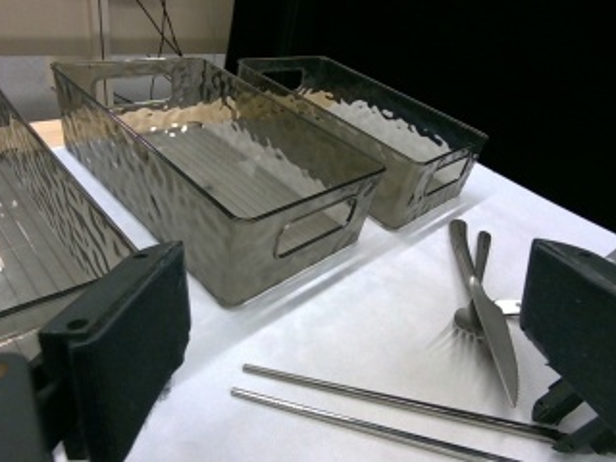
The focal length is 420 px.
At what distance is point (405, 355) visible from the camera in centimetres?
28.5

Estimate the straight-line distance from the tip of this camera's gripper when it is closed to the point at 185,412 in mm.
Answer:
163

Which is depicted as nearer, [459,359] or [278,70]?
[459,359]

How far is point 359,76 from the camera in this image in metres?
0.55

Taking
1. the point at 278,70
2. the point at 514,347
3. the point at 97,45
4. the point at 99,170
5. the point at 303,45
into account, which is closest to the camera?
the point at 514,347

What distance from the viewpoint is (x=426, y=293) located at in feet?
1.12

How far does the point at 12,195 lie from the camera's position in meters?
0.33

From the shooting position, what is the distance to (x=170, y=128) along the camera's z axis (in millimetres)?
472

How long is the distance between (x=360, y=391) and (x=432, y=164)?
0.21 metres

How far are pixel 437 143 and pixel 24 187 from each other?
0.42 m

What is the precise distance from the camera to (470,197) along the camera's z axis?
49.7 centimetres

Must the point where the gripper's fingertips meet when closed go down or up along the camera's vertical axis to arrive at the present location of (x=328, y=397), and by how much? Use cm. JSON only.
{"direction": "down", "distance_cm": 9.2}

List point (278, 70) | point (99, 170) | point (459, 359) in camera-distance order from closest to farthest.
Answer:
point (459, 359), point (99, 170), point (278, 70)

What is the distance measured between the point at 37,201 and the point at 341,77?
0.40 metres

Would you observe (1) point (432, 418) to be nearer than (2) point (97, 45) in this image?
Yes

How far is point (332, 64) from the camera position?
57.5 centimetres

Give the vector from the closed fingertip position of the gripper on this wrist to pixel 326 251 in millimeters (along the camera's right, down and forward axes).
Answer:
(1, 9, 226)

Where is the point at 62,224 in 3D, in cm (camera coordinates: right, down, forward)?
(-16.3, -0.4, 28.3)

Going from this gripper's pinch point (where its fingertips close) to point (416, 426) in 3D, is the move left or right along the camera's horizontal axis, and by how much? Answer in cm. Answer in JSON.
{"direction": "right", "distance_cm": 5.1}

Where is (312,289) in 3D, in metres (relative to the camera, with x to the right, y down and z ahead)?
(0.004, 0.045, 0.318)

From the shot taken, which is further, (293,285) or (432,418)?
(293,285)

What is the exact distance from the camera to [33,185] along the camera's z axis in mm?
311

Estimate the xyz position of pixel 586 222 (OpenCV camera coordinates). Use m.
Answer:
(0.351, -0.011, 0.510)

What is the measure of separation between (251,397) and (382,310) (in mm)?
122

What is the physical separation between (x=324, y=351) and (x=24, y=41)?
1467 mm

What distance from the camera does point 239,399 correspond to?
0.24 meters

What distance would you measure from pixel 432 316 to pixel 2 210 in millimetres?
331
